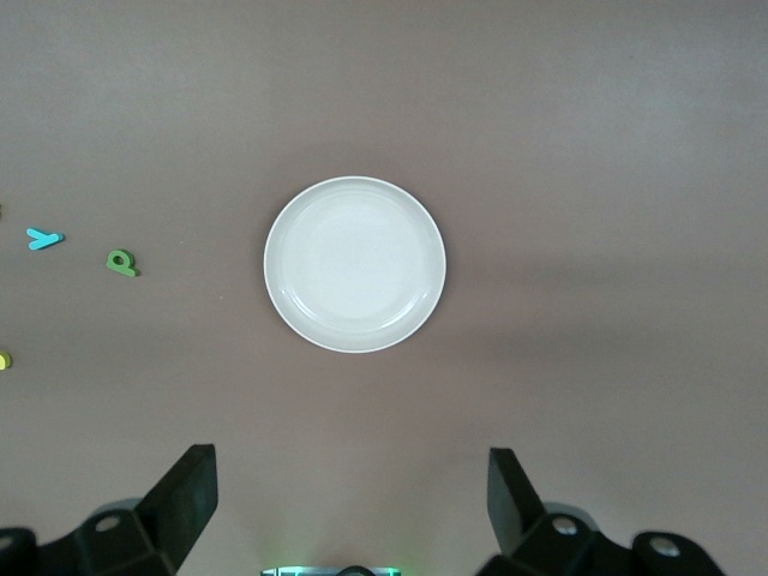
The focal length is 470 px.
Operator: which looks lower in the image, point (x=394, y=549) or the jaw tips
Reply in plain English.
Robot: In the image, point (x=394, y=549) appears lower than the jaw tips.
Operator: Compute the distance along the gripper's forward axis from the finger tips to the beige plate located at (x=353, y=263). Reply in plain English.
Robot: Approx. 369 mm.
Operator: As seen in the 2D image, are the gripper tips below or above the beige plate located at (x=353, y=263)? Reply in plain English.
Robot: The gripper tips appear below the beige plate located at (x=353, y=263) in the 2D image.
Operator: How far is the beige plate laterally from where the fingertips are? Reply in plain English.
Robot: 24 mm to the left.
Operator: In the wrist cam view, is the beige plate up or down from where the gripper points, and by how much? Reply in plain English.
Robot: A correction of 47 mm up.
